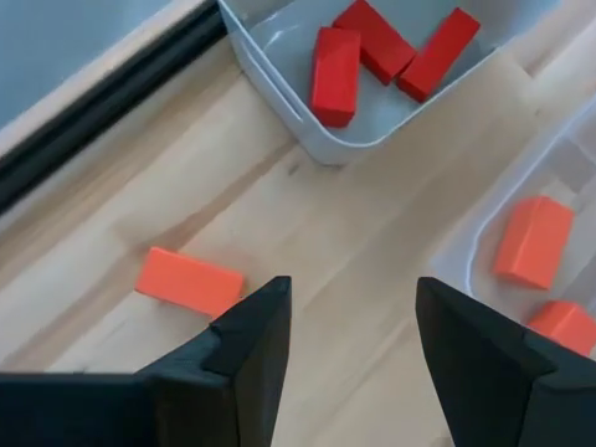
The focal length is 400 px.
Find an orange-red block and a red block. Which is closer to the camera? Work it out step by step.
Orange-red block: pixel (179, 279), depth ≈ 24.6 cm
Red block: pixel (419, 80), depth ≈ 29.4 cm
Depths: 24.6 < 29.4
Closer: orange-red block
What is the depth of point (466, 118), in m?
0.315
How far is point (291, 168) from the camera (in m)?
0.292
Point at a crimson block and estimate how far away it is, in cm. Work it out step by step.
Location: (337, 56)
Opposite edges: (331, 125), (339, 29)
Size in the image = sqrt((339 - 331)^2 + (125 - 29)^2) = 96 px
True size ≈ 6.6 cm
Distance = focal length * true size / size in the image = 400 * 6.6 / 96 = 27.5 cm
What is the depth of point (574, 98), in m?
0.331
